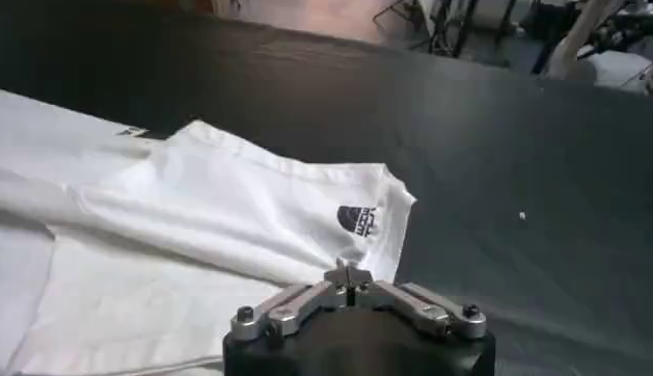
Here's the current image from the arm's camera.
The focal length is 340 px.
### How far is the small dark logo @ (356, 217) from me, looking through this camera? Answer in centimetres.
~26.3 centimetres

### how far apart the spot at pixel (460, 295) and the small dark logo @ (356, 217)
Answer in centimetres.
~9.2 centimetres

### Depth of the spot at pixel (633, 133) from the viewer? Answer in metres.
~0.406 metres

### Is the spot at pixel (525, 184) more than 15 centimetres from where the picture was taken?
yep

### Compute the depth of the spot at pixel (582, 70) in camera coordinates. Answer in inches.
~91.8 inches

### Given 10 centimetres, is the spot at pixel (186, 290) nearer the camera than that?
nope

